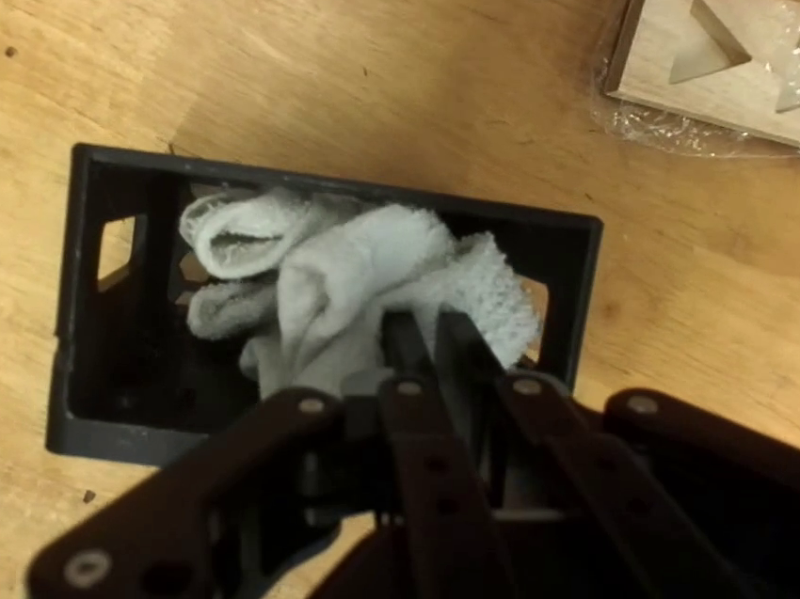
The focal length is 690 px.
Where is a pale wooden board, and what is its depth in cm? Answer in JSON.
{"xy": [730, 97], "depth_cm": 28.8}
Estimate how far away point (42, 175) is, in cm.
29.6
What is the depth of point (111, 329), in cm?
20.9
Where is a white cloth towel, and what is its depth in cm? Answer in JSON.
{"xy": [375, 263], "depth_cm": 17.6}
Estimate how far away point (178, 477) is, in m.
0.101
